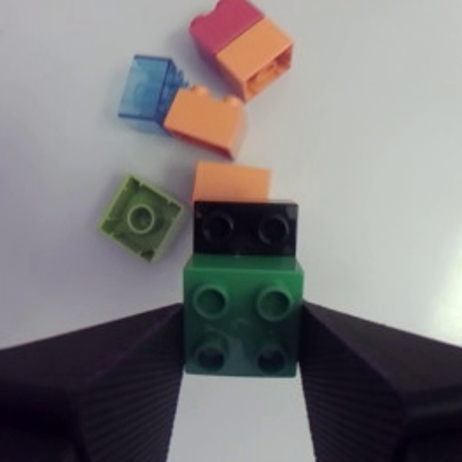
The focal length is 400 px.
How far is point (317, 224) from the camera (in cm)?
19.3
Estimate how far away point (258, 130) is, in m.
0.198
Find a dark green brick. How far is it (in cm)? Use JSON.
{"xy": [245, 321], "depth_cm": 9.4}
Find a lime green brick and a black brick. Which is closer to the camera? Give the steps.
Lime green brick: at (140, 212), depth ~ 18.3 cm
Black brick: at (245, 230), depth ~ 10.8 cm
Depths: 10.8 < 18.3
Answer: black brick
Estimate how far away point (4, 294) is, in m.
0.201
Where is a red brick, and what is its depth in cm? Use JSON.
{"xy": [224, 28], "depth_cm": 17.0}
